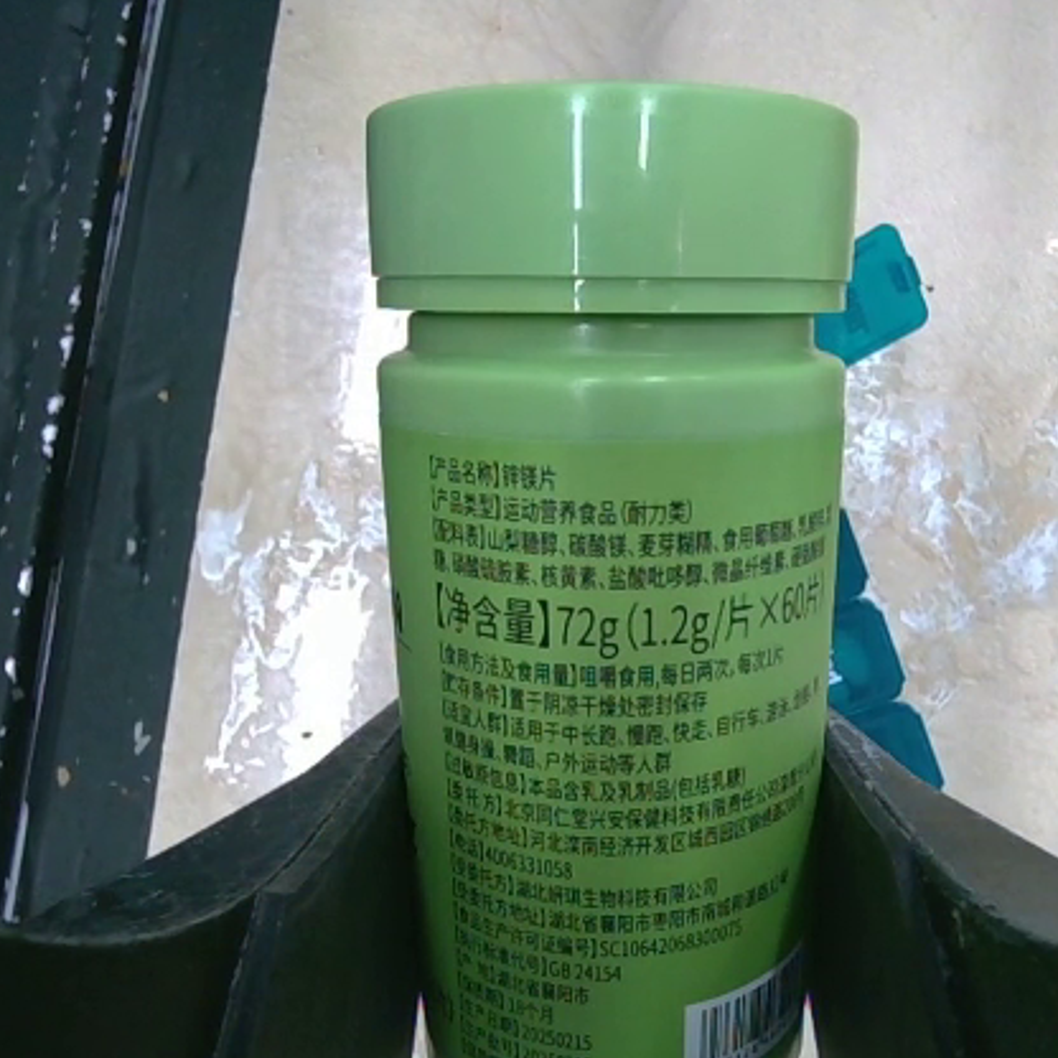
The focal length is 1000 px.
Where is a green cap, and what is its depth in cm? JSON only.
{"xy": [568, 199], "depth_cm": 8.2}
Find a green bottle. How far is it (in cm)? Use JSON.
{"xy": [614, 258], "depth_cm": 8.3}
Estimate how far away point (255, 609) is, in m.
0.277
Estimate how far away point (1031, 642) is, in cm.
29.0
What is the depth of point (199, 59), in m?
0.296
